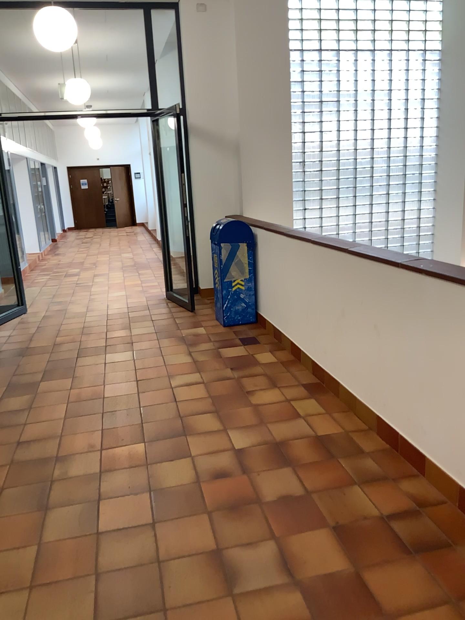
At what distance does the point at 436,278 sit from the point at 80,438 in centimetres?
221

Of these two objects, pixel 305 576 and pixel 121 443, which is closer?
pixel 305 576

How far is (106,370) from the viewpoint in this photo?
13.7ft

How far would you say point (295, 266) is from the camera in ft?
13.7

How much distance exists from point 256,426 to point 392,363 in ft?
2.97

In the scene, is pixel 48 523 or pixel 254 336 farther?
pixel 254 336

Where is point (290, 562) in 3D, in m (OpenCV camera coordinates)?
(0.23, 1.02, 2.03)

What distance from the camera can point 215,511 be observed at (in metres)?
2.37

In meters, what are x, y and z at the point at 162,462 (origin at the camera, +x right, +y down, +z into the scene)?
(-0.38, 0.87, 2.80)

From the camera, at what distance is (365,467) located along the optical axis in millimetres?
2646

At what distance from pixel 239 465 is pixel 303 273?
1.79 meters

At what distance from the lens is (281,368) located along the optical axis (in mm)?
4066

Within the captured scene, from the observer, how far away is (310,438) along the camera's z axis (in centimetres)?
297

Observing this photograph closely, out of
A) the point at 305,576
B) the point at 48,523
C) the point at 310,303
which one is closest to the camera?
the point at 305,576

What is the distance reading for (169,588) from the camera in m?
1.92

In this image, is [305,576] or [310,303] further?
[310,303]

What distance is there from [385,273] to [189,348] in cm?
223

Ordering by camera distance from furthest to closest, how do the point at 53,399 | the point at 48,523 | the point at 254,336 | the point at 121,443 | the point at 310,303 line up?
the point at 254,336 → the point at 310,303 → the point at 53,399 → the point at 121,443 → the point at 48,523

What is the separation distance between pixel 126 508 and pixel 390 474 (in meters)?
1.30

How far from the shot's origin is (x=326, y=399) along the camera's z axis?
3473mm

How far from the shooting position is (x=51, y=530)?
230 cm

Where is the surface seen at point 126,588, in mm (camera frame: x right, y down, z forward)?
(-396, 1071, 1929)

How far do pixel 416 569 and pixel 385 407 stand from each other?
105cm
